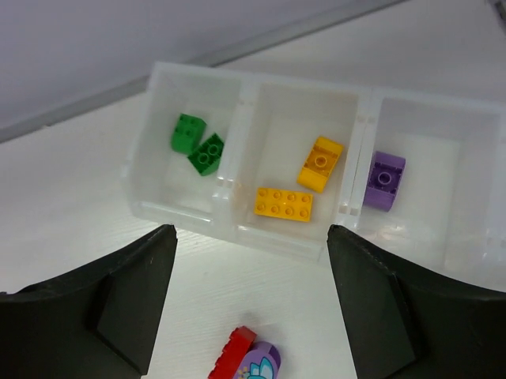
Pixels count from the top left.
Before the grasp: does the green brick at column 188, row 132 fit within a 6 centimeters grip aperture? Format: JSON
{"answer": true}

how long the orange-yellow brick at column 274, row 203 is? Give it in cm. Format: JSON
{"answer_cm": 6.3}

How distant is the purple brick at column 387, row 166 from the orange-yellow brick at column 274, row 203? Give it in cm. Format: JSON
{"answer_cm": 12.8}

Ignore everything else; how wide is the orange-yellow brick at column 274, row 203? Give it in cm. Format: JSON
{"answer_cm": 3.1}

